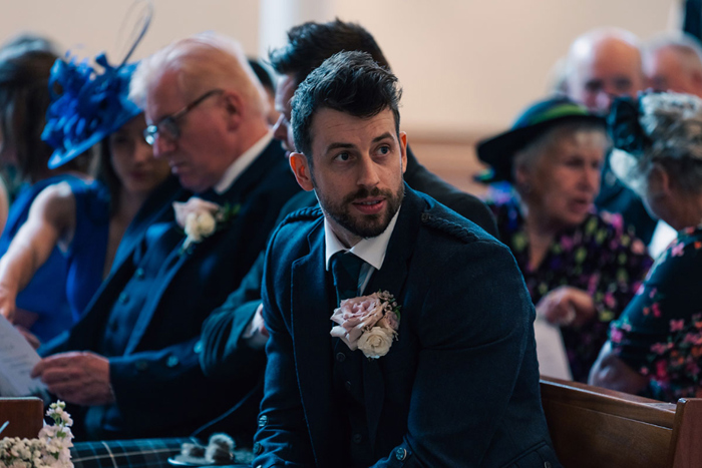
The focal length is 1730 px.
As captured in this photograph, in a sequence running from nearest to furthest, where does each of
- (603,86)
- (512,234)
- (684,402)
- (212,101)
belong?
(684,402) → (212,101) → (512,234) → (603,86)

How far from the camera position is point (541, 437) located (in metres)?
3.63

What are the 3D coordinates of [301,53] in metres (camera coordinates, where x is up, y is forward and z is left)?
(0.47, 4.46, 0.13)

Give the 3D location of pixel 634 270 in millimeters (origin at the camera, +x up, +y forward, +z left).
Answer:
(-139, 6664, -1092)

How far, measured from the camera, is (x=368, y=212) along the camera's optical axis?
3.52 metres

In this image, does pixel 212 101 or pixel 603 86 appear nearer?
pixel 212 101

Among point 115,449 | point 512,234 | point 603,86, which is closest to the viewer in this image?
point 115,449

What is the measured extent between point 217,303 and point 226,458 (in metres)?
0.79

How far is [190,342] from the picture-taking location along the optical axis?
5258 millimetres

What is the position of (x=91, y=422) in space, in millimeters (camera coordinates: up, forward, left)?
(-609, 5586, 837)

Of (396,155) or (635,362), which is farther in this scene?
(635,362)

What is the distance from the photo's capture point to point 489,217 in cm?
432

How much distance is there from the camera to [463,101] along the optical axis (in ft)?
45.2

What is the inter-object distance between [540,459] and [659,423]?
0.26 meters

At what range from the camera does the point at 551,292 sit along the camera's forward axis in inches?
260

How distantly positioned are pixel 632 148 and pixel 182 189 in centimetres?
179

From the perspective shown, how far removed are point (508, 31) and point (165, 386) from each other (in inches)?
365

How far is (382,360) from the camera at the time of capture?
141 inches

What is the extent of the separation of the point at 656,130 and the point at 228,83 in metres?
1.48

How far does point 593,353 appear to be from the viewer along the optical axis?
6.44 metres

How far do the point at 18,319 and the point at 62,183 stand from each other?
0.63 meters

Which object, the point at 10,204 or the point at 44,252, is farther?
the point at 10,204

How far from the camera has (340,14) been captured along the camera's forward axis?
1216 cm
